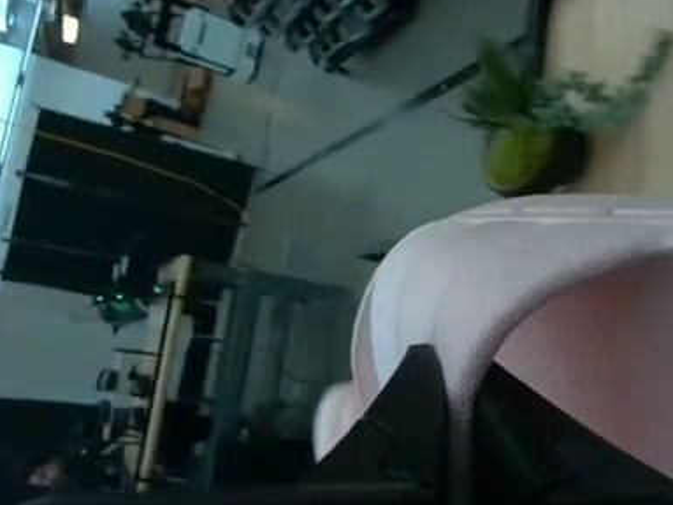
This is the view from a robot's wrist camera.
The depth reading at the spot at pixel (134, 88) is 14 feet.
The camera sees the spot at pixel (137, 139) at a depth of 14 feet.
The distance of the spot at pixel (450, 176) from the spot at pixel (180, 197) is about 8 feet.
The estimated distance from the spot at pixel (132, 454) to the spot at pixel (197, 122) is 9 feet.
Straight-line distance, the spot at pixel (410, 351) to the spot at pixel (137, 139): 14 feet.
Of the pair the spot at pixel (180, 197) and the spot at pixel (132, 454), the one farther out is the spot at pixel (180, 197).
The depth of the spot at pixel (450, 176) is 7 feet.
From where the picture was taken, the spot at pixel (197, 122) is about 14 feet away.
